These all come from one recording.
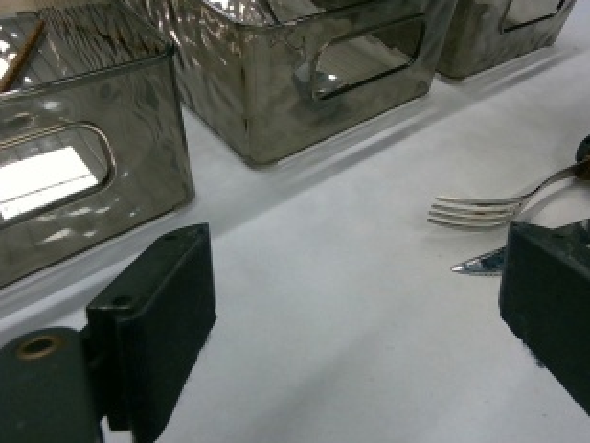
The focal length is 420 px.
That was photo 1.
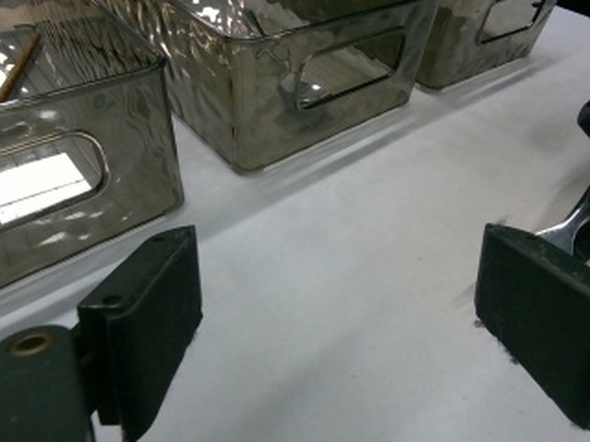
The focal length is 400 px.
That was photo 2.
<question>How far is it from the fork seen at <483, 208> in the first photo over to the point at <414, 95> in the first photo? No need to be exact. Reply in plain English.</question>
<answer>Close to 10 cm.</answer>
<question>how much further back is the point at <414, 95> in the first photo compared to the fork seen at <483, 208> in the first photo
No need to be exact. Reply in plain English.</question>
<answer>6 cm farther.</answer>
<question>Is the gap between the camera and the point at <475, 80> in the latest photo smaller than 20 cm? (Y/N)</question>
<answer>N</answer>
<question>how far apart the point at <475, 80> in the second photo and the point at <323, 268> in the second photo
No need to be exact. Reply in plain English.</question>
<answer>They're about 24 cm apart.</answer>
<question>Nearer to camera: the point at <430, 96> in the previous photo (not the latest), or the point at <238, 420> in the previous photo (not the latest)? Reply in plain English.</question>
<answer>The point at <238, 420> in the previous photo (not the latest) is nearer.</answer>
